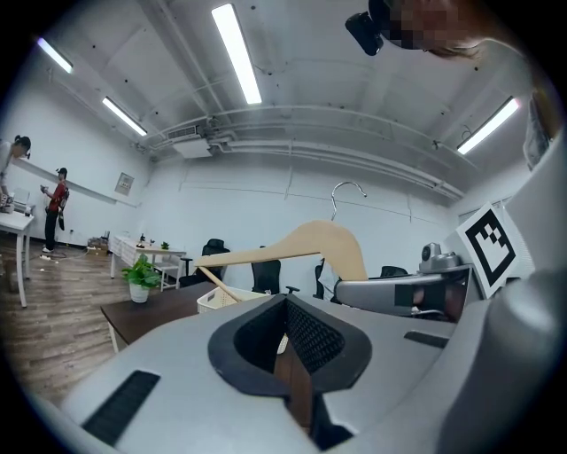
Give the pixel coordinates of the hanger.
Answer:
(302, 249)

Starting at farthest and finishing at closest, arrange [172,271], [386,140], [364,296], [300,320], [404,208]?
[172,271], [404,208], [386,140], [364,296], [300,320]

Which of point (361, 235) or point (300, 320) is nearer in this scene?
point (300, 320)

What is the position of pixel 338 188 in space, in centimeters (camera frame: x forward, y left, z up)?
(229.6, -102.2, 74.5)

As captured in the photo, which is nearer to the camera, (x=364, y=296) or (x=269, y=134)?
(x=364, y=296)

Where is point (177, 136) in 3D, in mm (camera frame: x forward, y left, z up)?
(1948, 2121, 1871)

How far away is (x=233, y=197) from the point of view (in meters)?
2.50

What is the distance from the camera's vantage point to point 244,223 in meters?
2.37

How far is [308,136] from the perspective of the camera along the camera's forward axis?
2330 mm

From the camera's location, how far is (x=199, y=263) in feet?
0.74

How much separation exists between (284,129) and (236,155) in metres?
1.23

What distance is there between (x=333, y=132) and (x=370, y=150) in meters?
0.82

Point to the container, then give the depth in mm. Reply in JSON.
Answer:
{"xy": [221, 299], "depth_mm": 604}

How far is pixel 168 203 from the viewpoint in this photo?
8.782ft

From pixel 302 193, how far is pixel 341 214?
0.78m

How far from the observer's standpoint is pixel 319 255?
2.10m

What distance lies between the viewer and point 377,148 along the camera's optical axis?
2.12m

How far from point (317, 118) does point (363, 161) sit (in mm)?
1187

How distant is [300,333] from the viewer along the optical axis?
0.08 m
